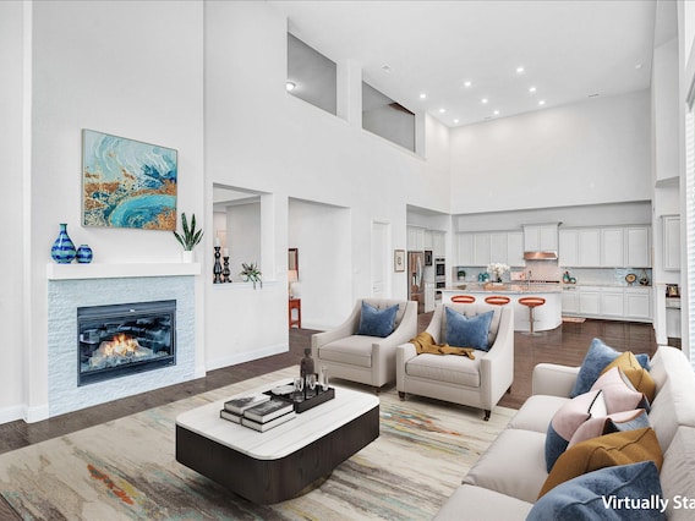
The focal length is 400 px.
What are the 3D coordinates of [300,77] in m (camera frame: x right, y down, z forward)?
(-0.94, -3.66, 8.02)

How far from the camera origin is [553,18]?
600 cm

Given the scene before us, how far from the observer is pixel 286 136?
6.19 meters

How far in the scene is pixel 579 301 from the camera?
9.23 meters

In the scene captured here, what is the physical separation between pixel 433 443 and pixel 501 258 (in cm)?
842

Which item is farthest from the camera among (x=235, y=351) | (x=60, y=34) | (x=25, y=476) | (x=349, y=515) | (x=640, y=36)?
(x=640, y=36)

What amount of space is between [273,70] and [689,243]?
550 cm

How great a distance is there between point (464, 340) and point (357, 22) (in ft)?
17.1

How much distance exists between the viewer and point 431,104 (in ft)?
30.9

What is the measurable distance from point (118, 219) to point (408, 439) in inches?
137

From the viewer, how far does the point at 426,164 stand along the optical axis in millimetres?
9937

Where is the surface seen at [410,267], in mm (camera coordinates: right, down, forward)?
(1541, 163, 9648)

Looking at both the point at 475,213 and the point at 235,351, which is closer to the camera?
the point at 235,351

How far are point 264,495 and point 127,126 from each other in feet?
12.7

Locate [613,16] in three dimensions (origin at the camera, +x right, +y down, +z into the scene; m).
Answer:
(4.04, -3.70, 5.91)

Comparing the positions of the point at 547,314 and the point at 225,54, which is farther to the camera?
the point at 547,314

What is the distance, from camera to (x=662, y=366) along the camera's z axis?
1928 mm

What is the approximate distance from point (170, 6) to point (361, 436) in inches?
195

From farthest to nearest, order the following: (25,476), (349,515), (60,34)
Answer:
1. (60,34)
2. (25,476)
3. (349,515)

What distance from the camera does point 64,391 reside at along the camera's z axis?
3712 mm

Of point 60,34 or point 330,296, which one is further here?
point 330,296

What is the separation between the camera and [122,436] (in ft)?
10.4

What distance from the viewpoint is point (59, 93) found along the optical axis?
12.3ft
